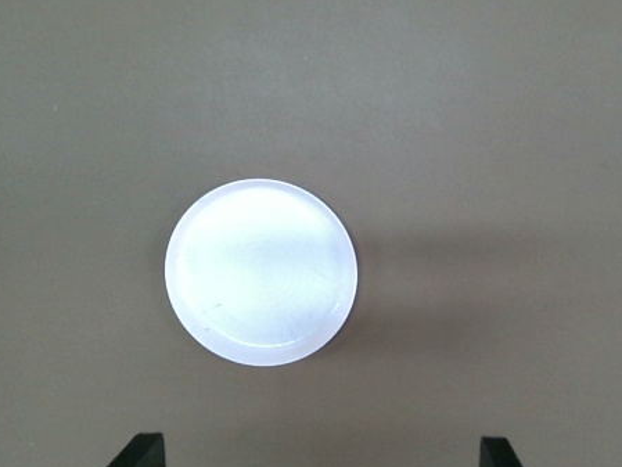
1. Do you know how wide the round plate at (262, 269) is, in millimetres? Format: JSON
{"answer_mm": 184}
